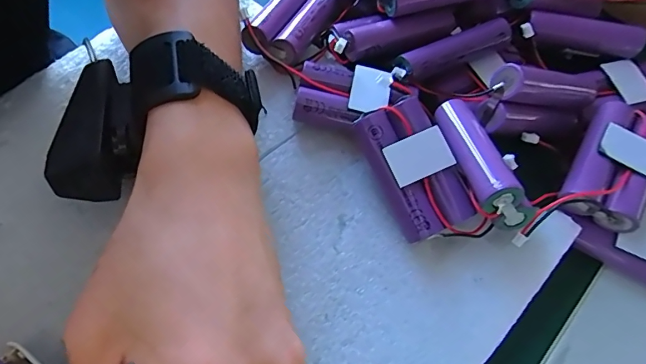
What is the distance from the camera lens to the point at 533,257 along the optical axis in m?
0.23

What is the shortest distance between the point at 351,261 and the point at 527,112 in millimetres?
122

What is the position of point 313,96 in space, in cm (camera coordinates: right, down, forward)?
(-0.6, -4.5, 23.5)

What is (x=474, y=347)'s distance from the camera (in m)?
0.21

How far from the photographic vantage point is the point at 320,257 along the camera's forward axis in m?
0.22

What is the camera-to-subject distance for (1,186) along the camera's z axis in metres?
0.21

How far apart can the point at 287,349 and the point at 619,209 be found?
176 mm

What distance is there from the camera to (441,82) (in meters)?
0.26

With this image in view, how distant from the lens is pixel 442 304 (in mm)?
216

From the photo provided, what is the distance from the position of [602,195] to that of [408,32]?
0.13 metres

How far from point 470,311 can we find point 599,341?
70 millimetres

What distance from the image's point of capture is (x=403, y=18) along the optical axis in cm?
26.1

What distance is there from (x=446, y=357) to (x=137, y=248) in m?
0.15

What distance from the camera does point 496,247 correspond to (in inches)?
8.93

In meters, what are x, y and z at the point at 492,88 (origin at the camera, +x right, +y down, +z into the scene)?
(0.086, -0.048, 0.240)

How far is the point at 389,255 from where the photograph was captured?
22.4 centimetres

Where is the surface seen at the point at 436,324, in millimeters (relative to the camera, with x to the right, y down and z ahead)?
(53, 67, 212)

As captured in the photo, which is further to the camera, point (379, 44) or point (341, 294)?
point (379, 44)

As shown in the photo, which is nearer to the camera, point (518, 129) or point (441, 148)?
point (441, 148)

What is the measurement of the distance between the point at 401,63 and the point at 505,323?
143 mm

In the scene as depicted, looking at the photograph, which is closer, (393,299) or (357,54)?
(393,299)
